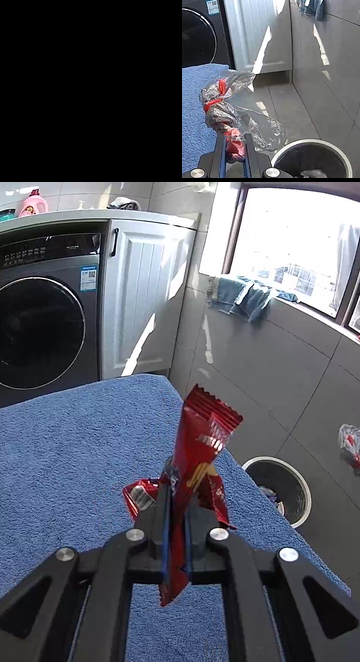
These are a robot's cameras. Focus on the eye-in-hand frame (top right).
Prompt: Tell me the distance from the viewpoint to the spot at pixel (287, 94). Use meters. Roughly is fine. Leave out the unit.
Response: 1.27

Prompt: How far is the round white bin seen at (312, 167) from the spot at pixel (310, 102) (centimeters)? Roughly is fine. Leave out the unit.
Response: 48

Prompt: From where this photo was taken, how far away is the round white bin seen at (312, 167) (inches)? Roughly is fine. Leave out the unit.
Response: 23

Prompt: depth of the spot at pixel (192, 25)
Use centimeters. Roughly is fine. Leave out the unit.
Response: 96

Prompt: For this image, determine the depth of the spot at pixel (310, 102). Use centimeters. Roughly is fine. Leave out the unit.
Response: 101

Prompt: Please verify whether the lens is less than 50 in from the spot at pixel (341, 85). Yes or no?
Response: Yes.

